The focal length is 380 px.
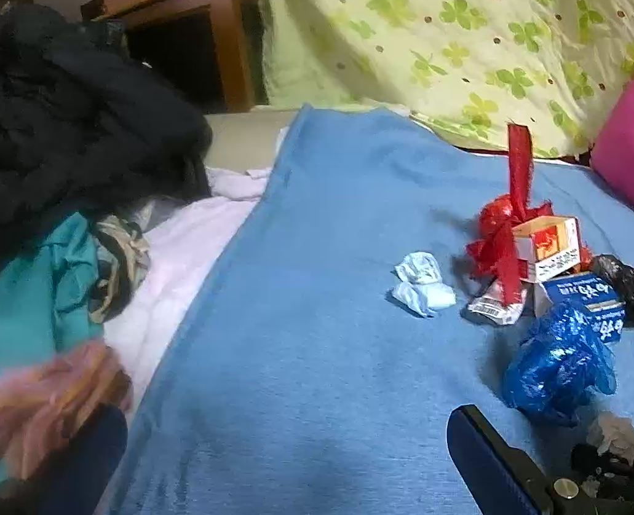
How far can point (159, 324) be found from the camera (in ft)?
1.186

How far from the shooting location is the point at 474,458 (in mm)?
87

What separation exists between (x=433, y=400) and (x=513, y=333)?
11.4cm

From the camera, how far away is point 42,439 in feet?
0.696

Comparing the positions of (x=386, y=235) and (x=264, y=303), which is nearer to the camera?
(x=264, y=303)

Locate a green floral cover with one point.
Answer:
[501,1]

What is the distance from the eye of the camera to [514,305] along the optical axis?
0.316 m

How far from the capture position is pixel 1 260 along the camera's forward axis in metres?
0.322

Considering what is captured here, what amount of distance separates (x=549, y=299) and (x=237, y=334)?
29.1 cm

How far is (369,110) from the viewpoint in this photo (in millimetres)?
698

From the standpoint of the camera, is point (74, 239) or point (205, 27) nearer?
point (74, 239)

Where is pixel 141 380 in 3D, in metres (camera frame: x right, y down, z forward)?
(-0.158, 0.109, 0.300)

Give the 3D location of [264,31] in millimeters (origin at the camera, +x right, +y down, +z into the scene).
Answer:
(-138, -672, 962)

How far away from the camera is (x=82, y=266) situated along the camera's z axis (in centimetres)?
37.6

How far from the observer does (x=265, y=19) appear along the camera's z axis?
936mm

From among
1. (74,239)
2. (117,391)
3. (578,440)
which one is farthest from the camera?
(74,239)

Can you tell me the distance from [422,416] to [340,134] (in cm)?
53.7

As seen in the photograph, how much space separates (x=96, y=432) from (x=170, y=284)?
0.361 m

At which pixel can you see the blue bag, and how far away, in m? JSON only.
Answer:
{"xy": [559, 370], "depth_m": 0.212}
